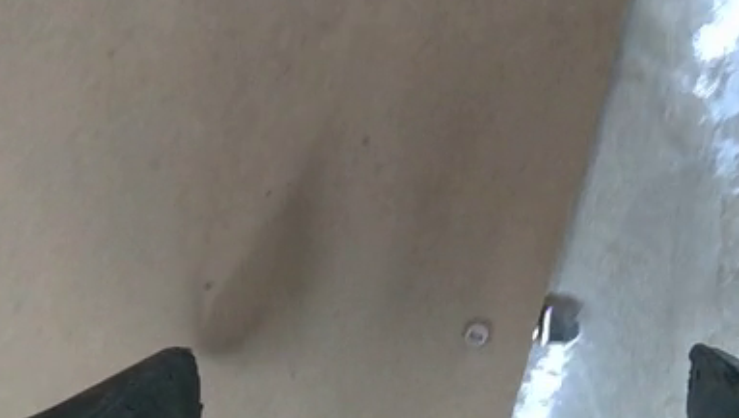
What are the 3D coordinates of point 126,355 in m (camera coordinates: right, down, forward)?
(-0.047, 0.029, 0.168)

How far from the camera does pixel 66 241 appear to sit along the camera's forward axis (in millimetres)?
160

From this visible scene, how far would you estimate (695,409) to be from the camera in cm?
13.9

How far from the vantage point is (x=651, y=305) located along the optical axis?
153 mm

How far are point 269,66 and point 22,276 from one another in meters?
0.064

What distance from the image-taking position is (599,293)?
15.3 cm

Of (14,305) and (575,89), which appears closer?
(575,89)

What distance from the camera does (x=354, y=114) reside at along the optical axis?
0.479ft

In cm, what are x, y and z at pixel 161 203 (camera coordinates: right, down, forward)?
(-3.7, -0.1, 15.6)

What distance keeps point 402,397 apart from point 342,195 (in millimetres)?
44

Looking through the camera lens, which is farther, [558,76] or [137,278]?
[137,278]

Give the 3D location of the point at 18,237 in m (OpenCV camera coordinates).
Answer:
(-0.064, 0.005, 0.161)

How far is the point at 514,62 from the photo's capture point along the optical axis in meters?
0.140

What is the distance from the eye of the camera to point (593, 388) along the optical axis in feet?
0.527

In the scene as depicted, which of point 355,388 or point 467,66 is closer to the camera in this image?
point 467,66

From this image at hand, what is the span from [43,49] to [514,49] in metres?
0.079

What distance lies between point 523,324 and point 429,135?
4.1 centimetres

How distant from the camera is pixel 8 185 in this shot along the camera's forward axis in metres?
0.157

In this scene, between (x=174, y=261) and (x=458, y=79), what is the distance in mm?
62

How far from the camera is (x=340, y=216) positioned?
6.03 inches

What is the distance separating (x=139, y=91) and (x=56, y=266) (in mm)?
39
